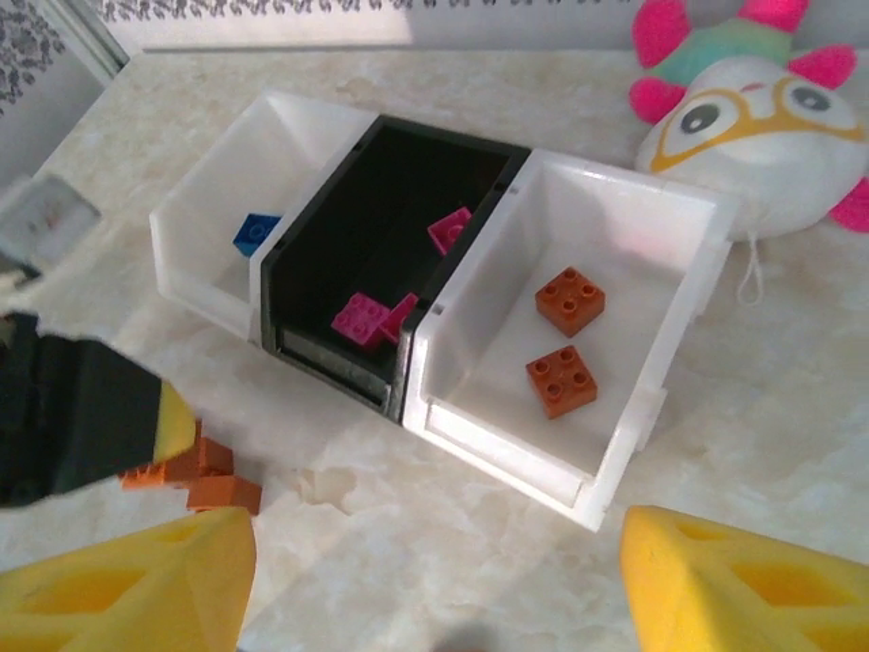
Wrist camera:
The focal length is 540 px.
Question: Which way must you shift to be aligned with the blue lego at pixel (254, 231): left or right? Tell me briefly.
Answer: Left, judging by the image.

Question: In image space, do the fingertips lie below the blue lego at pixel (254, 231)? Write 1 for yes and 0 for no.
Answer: 1.

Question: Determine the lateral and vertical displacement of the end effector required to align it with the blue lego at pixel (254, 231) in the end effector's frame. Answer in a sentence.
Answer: It's 14.6 centimeters left and 4.3 centimeters down.

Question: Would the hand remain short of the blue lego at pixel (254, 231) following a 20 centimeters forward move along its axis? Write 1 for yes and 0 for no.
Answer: 1

